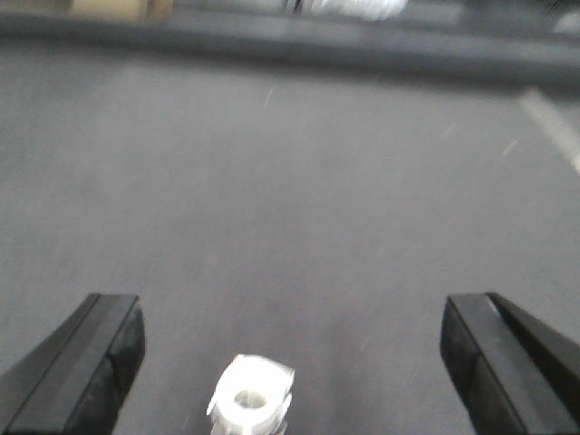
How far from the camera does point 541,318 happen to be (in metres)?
0.46

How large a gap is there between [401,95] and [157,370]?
64.1 centimetres

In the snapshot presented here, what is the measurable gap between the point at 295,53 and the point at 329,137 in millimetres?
273

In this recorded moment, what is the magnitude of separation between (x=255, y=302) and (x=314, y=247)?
0.10m

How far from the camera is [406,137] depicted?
70.6 cm

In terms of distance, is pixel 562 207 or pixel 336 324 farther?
pixel 562 207

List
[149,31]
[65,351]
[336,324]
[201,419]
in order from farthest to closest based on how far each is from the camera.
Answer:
1. [149,31]
2. [336,324]
3. [201,419]
4. [65,351]

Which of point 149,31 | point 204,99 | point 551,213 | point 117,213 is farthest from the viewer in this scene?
point 149,31

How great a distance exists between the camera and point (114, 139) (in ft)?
2.12

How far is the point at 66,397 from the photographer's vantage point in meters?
0.08

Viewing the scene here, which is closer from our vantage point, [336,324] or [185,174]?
[336,324]

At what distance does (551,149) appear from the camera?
0.71 m

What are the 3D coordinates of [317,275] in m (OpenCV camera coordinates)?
(0.030, 0.076, 0.473)

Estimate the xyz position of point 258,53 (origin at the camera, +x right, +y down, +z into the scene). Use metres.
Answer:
(-0.059, -0.293, 0.880)

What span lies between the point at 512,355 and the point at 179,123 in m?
0.65

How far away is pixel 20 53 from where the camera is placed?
0.83 metres

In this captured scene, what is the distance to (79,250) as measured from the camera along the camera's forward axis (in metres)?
0.48

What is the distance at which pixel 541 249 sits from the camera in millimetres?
530

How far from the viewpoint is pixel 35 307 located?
1.374 ft

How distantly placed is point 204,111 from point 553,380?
2.281 feet

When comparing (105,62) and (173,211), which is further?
(105,62)

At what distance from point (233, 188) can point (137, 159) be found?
0.15 m

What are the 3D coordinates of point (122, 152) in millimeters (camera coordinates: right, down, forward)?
(-230, -69, 625)
